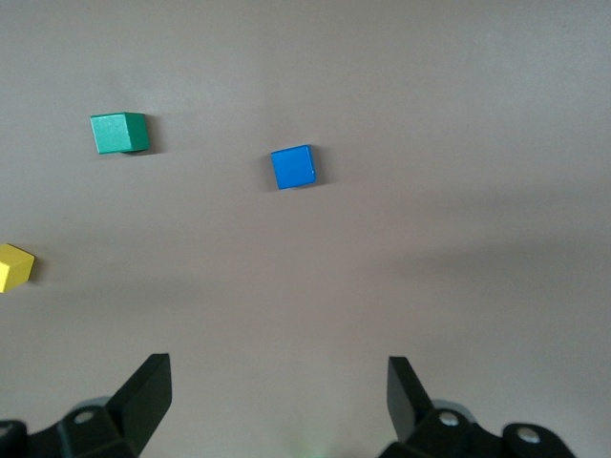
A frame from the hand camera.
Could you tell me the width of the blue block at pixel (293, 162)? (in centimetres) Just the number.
5.1
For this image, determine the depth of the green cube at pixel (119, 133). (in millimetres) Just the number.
481
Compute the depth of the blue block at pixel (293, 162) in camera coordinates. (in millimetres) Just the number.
480
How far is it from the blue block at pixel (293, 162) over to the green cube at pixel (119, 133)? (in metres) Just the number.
0.232
